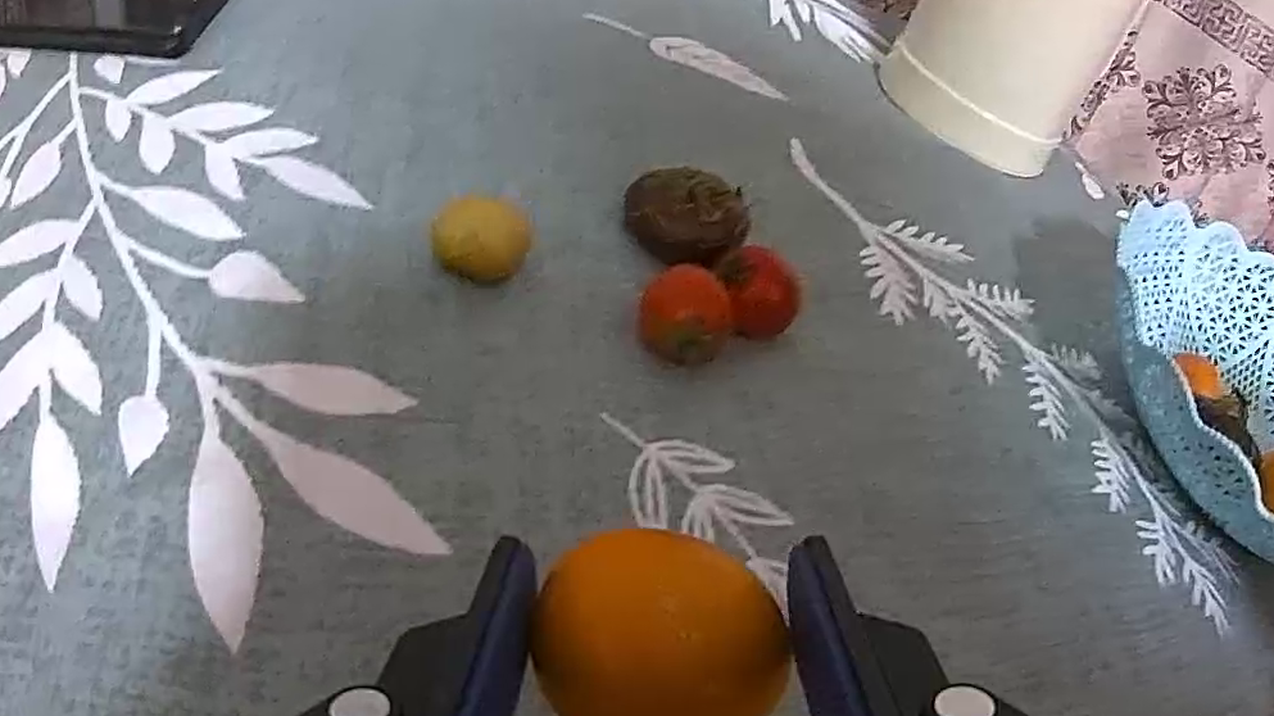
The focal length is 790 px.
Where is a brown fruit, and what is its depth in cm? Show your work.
Pixel: (687, 213)
Edge pixels: (622, 217), (749, 217)
Size in pixels = 749 - 622 = 127 px
Physical size ≈ 4.2 cm
Depth = focal length · physical size / size in pixels = 790 · 4.2 / 127 = 26.1 cm
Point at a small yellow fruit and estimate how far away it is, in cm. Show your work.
Pixel: (481, 239)
Edge pixels: (435, 215), (525, 260)
Size in pixels = √((525 - 435)² + (260 - 215)²) = 101 px
Physical size ≈ 2.9 cm
Depth = focal length · physical size / size in pixels = 790 · 2.9 / 101 = 22.7 cm
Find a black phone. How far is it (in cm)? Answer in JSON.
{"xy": [68, 12], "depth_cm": 24.7}
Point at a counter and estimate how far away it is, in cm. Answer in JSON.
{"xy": [408, 102], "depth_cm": 28.1}
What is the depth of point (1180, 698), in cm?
19.1
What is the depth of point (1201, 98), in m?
0.69
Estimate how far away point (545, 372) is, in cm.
21.1
